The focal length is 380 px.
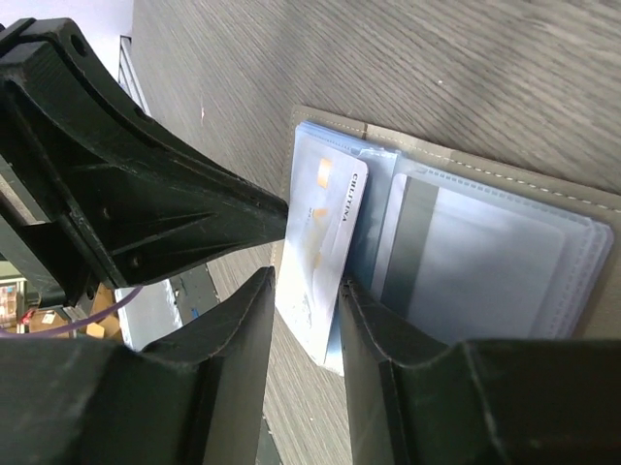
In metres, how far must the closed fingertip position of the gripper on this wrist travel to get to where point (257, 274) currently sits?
0.022

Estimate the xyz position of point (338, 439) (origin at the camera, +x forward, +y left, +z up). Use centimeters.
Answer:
(18.0, -1.2, -9.9)

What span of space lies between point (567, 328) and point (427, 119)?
0.238ft

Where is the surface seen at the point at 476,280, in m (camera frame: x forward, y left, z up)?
(0.107, -0.047, -0.014)

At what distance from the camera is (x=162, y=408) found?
46 millimetres

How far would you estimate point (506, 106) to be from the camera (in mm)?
102

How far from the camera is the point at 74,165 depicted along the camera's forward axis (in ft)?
0.437

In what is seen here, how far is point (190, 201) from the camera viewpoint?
0.161 metres

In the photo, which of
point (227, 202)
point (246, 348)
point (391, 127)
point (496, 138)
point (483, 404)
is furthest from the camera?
point (227, 202)

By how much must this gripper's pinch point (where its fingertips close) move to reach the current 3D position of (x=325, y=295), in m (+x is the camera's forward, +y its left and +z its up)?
(0.007, -0.008, -0.008)

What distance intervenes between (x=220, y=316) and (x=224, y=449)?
3.1 centimetres

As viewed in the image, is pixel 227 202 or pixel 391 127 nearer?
pixel 391 127

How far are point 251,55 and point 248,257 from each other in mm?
124

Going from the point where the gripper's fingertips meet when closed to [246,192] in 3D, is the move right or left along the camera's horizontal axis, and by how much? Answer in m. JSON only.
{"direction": "left", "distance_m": 0.027}

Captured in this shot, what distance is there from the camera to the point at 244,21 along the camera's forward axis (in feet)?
0.755

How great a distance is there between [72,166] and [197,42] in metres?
0.214

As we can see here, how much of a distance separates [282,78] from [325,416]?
17.3cm

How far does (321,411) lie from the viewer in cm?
19.0

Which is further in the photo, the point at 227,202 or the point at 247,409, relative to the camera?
the point at 227,202

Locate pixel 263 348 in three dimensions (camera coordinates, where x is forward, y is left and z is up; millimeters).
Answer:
(112, 14, -34)

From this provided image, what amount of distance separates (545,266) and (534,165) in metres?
0.026

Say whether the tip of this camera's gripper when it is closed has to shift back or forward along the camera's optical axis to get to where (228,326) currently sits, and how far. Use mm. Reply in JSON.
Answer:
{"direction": "back", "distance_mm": 63}

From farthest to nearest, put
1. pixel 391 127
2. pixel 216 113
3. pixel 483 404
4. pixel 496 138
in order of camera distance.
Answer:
pixel 216 113 > pixel 391 127 > pixel 496 138 > pixel 483 404

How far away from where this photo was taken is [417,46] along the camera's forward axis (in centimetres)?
12.5

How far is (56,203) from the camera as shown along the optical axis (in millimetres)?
131

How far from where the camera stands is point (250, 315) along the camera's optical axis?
9.6cm
